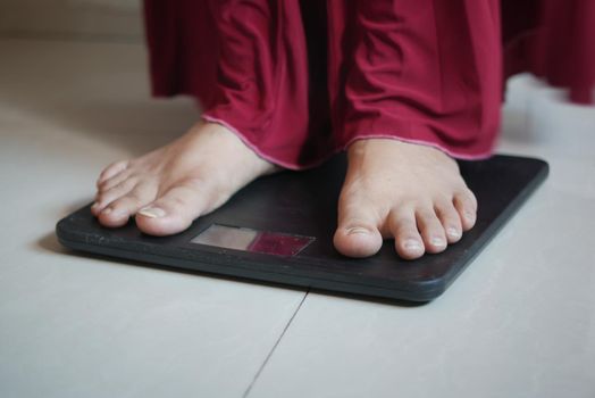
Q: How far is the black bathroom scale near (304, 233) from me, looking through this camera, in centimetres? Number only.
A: 91.9
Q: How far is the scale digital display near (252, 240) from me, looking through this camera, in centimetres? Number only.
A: 91.1
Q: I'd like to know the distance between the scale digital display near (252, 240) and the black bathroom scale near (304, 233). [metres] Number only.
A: 0.038
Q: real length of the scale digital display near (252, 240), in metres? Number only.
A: 0.084
